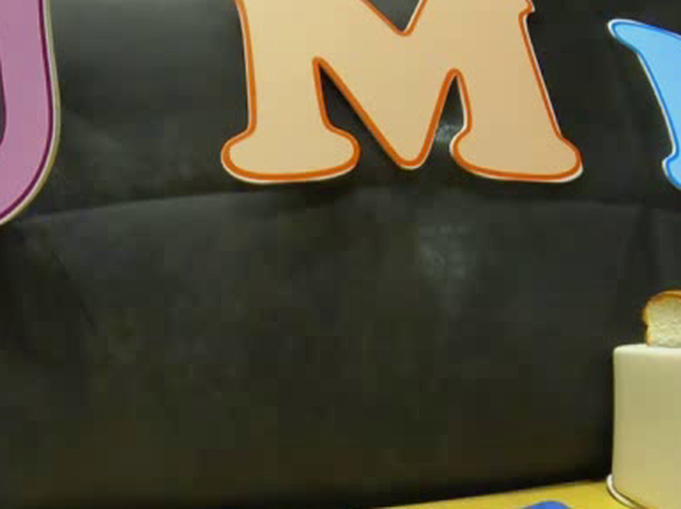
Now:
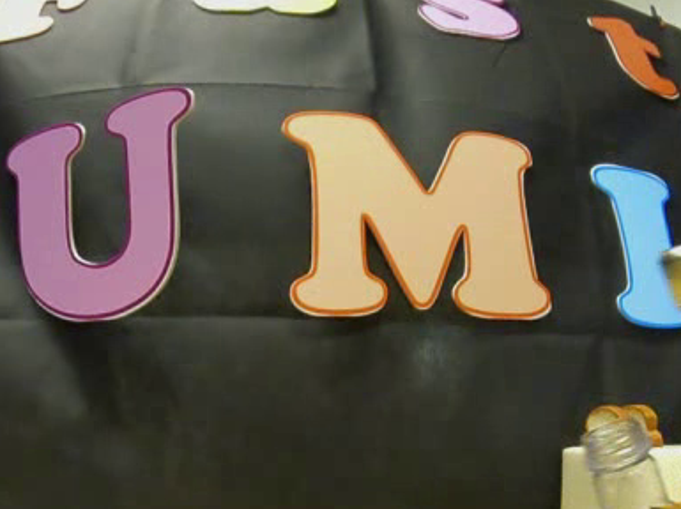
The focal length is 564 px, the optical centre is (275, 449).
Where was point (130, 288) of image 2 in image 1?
[16, 180]
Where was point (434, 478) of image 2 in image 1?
[446, 392]
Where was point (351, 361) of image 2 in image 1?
[318, 241]
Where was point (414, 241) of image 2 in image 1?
[390, 88]
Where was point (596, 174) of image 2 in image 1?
[615, 27]
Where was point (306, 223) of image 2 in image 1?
[239, 75]
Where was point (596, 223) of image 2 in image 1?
[624, 78]
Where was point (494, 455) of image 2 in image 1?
[525, 358]
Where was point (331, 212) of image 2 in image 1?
[271, 59]
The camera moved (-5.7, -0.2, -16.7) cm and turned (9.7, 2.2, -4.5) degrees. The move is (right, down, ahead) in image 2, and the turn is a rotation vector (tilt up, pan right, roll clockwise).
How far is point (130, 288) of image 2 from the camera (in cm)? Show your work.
In image 1: (16, 180)
Lens distortion: too large to triangulate
Depth by eye ≈ 63.2 cm
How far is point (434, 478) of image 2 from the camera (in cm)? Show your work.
In image 1: (446, 392)
Lens distortion: too large to triangulate
Depth by eye ≈ 67.7 cm
